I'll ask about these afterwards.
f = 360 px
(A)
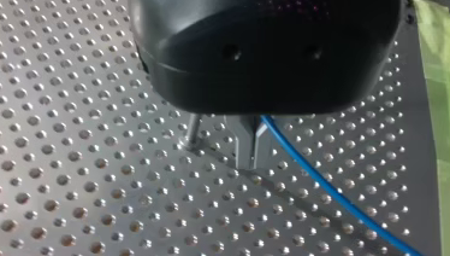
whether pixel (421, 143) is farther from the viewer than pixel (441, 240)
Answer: Yes
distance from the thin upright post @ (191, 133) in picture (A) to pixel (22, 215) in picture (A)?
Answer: Approximately 13.1 cm
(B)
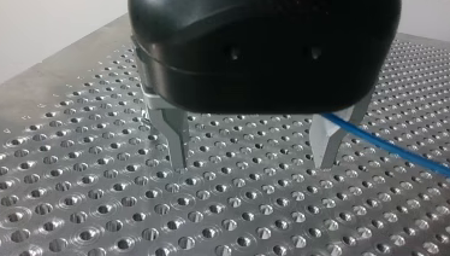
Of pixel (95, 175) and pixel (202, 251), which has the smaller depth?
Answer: Pixel (202, 251)
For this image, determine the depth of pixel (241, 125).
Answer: Approximately 31.0 cm
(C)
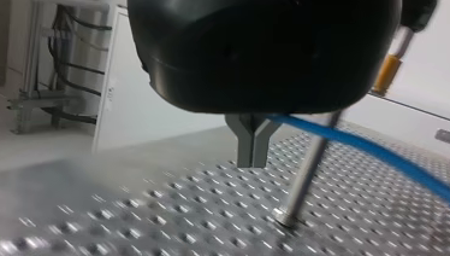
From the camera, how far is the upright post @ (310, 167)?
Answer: Approximately 21.5 cm
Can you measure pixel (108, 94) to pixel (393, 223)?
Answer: Approximately 148.0 cm
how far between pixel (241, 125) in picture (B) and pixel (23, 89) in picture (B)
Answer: Approximately 18.3 cm
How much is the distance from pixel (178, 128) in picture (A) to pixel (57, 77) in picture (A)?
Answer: Approximately 10.9 cm
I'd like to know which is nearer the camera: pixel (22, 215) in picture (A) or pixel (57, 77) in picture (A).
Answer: Pixel (22, 215) in picture (A)
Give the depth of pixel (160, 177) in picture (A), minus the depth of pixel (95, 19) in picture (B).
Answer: -98.0 cm
